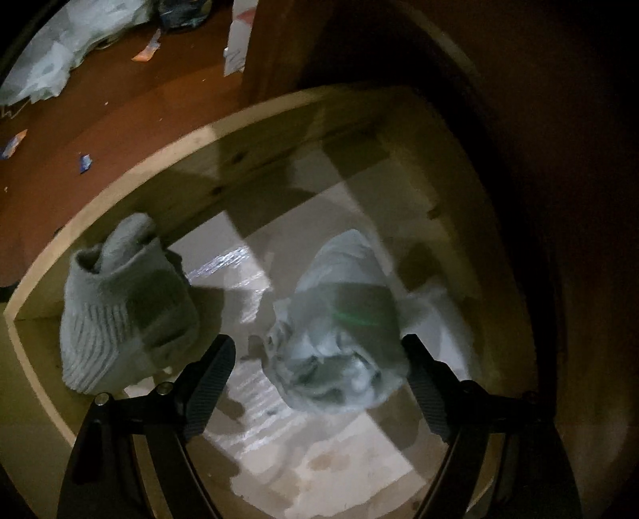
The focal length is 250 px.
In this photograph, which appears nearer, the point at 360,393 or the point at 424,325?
the point at 360,393

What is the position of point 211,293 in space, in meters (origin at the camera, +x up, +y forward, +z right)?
(-0.013, 0.137, -0.064)

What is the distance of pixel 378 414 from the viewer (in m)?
0.166

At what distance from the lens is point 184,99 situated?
5.57 inches

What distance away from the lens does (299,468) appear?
5.66 inches

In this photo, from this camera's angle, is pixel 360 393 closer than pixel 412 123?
Yes

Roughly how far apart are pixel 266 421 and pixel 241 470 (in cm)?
5.1

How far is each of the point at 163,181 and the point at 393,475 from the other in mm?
282

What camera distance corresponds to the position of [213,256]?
0.455 ft

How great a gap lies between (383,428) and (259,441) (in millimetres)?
99

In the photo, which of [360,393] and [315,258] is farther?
[315,258]

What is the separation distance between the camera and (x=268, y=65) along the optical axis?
0.083 metres

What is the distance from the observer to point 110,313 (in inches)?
2.72

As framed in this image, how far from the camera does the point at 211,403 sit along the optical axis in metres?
0.082

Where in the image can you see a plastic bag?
(52, 60)

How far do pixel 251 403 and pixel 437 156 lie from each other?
0.217m

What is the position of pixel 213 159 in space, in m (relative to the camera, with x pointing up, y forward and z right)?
(0.048, 0.092, -0.045)

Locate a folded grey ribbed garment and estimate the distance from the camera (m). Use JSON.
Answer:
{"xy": [119, 303], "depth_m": 0.072}

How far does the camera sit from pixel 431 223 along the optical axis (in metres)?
0.192

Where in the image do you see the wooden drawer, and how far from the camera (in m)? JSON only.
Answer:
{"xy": [167, 159], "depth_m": 0.073}
